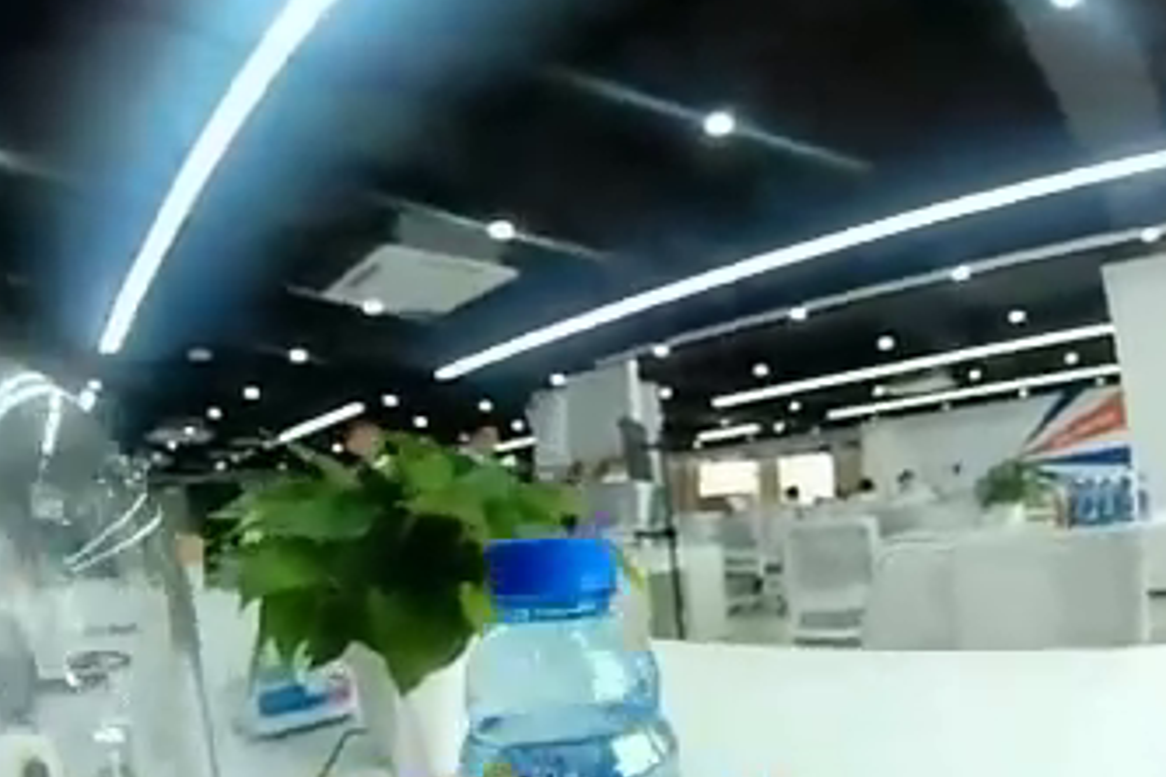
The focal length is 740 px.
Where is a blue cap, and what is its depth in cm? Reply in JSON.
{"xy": [533, 568], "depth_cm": 21.2}
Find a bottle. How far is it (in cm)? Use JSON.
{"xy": [572, 740], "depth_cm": 19.6}
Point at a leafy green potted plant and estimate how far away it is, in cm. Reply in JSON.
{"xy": [355, 558], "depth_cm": 56.6}
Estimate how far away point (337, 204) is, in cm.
340.7
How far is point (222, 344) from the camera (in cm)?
451.9
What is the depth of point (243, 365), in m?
4.790
